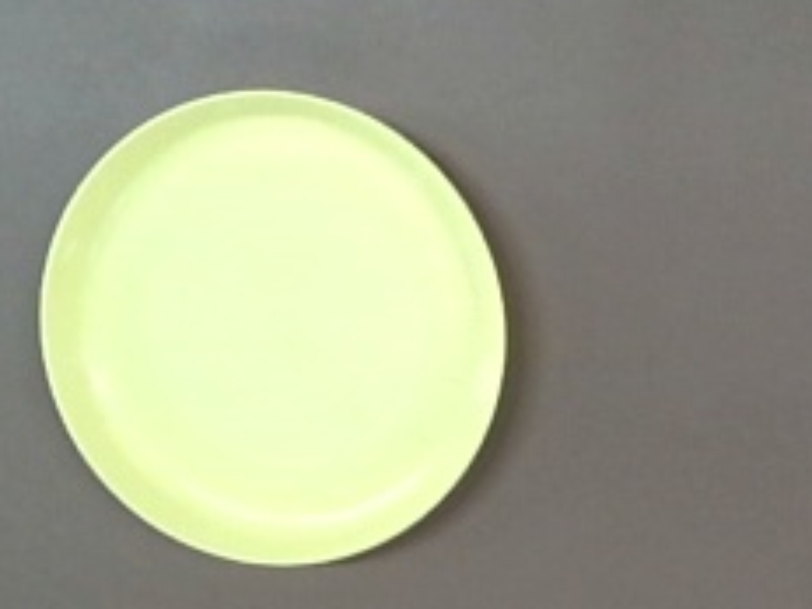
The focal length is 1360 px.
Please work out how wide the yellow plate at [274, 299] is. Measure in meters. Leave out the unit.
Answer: 0.184
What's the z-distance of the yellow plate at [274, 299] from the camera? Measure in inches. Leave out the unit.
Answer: 21.3
